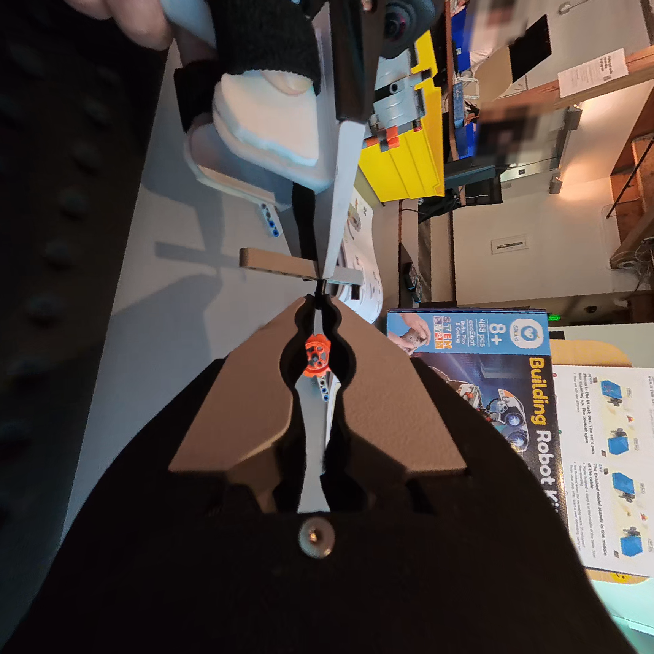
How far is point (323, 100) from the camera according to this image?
0.120m

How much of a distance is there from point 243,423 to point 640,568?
64.9cm

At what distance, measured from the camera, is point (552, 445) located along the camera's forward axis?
0.410 m

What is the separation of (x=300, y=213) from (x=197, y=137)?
53 millimetres

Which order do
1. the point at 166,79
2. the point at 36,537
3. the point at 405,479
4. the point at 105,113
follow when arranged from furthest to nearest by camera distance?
the point at 166,79 > the point at 105,113 > the point at 36,537 > the point at 405,479

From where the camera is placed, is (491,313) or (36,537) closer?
(36,537)

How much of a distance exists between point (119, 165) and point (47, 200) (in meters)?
0.037

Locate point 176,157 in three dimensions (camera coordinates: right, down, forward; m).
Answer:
(-0.091, -0.103, 0.184)

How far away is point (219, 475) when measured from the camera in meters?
0.063

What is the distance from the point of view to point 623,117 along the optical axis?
4.981 meters

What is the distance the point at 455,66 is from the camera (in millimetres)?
2278

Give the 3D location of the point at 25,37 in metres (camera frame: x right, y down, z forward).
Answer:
(-0.108, -0.104, 0.107)

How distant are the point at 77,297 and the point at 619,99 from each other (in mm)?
7283

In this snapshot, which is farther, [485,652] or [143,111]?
[143,111]

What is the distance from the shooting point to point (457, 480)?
63 mm

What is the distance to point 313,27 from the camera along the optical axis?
0.351 feet

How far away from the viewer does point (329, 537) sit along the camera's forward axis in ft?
0.169

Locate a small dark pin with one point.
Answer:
(319,289)

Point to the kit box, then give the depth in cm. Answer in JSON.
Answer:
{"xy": [470, 354], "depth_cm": 43.8}
